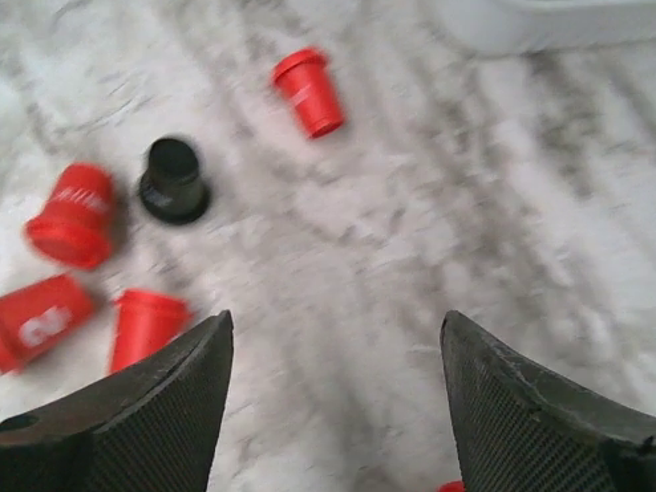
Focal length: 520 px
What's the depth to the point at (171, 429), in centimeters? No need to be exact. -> 10 cm
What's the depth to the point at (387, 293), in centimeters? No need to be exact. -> 29 cm
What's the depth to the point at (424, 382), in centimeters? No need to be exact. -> 28 cm
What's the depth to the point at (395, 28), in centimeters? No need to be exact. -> 35 cm
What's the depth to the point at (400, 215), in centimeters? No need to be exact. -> 31 cm
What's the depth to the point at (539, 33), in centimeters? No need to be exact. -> 34 cm
